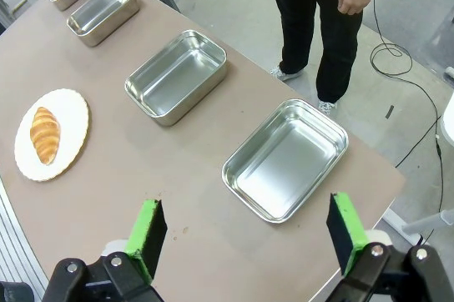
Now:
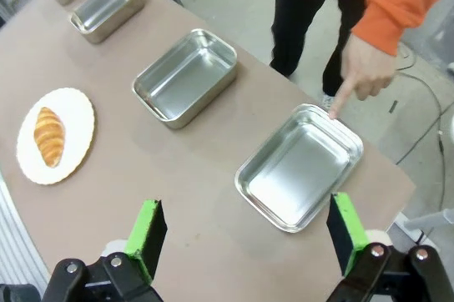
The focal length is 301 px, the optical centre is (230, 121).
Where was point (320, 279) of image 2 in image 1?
[309, 273]
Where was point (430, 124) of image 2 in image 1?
[427, 129]
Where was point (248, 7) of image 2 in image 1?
[245, 16]
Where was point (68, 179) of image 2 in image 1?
[61, 176]
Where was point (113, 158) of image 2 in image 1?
[105, 155]
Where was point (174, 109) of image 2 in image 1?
[165, 107]
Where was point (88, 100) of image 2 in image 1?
[84, 100]
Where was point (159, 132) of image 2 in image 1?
[151, 129]
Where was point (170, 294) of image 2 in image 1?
[158, 288]
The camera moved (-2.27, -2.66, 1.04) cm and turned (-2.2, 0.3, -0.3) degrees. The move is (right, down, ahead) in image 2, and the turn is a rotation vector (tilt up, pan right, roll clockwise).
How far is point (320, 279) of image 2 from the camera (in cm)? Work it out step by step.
Match in image 1: (309, 273)
Lens distortion: too large to triangulate
Estimated depth ≈ 40.9 cm
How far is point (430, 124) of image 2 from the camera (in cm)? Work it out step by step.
Match in image 1: (427, 129)
Lens distortion: too large to triangulate
Estimated depth ≈ 136.7 cm
